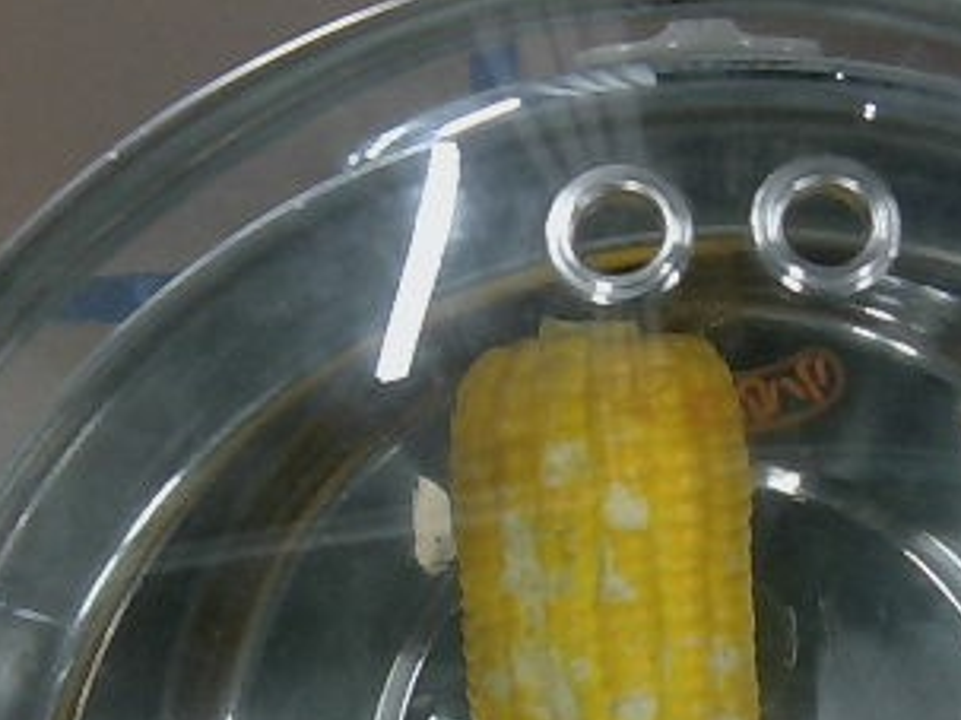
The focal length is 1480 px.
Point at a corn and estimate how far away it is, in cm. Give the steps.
Pixel: (597, 436)
Edge pixels: (460, 595), (750, 571)
Size in the image = sqrt((750 - 460)**2 + (595 - 571)**2) = 291 px
Physical size ~ 4.6 cm
Depth = focal length * physical size / size in the image = 1480 * 4.6 / 291 = 23.4 cm
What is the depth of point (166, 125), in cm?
18.9
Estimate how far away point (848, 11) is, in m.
0.192
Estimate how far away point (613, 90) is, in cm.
19.4
